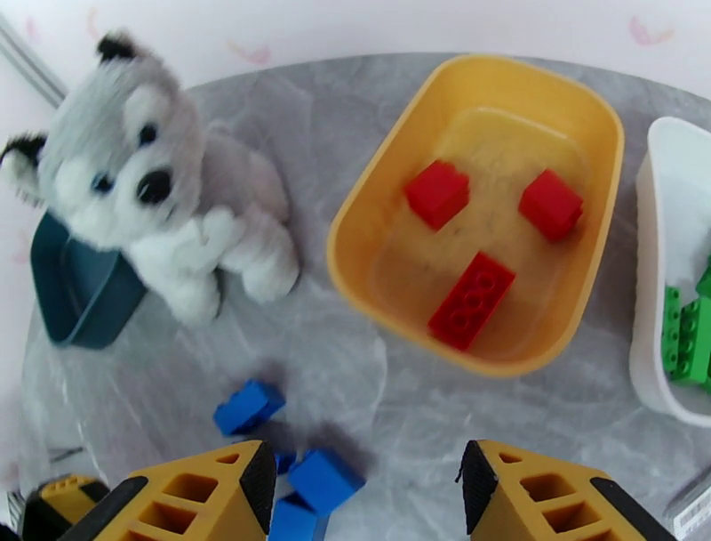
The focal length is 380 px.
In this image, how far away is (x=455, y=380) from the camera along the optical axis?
25.0 cm

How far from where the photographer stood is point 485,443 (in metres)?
0.085

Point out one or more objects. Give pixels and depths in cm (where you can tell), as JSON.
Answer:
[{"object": "yellow tray", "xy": [351, 266]}, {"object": "white tray", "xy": [649, 266], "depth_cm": 20.0}]

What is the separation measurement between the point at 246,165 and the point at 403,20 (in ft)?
0.792

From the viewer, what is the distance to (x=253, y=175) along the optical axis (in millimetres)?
284

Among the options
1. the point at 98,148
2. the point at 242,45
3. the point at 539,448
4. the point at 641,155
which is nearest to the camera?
the point at 98,148

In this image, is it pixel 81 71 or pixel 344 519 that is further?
pixel 81 71

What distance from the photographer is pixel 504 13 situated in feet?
0.973

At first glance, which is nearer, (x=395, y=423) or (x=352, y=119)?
(x=395, y=423)

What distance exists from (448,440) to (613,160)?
229 millimetres

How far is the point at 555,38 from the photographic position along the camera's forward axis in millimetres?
305

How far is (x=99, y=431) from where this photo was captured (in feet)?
0.979

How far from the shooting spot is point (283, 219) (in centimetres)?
31.4

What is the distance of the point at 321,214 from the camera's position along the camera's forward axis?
32.1cm

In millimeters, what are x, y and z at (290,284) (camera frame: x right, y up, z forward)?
(-58, -9, 287)

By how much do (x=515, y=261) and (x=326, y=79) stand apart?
291 mm

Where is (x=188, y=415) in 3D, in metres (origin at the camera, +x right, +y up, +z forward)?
(-0.154, -0.124, 0.284)

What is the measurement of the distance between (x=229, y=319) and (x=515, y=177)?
10.62 inches
